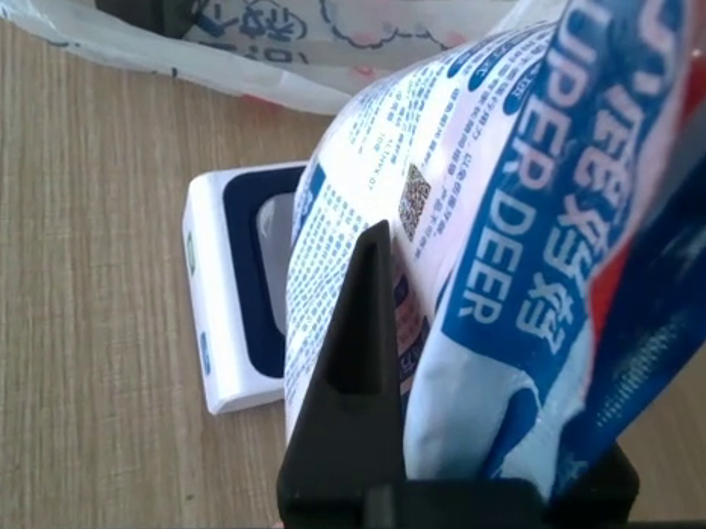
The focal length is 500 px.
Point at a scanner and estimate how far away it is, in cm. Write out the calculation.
Position in the image: (238, 288)
Edge pixels: (222, 412), (246, 169)
Size in pixels = √((246 - 222)² + (412 - 169)²) = 244 px
Actual size ≈ 10.0 cm
Distance = focal length · actual size / size in pixels = 500 · 10.0 / 244 = 20.5 cm
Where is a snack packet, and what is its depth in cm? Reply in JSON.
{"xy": [527, 212], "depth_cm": 5.7}
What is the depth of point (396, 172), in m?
0.112
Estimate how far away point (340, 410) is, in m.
0.076
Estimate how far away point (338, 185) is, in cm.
13.9
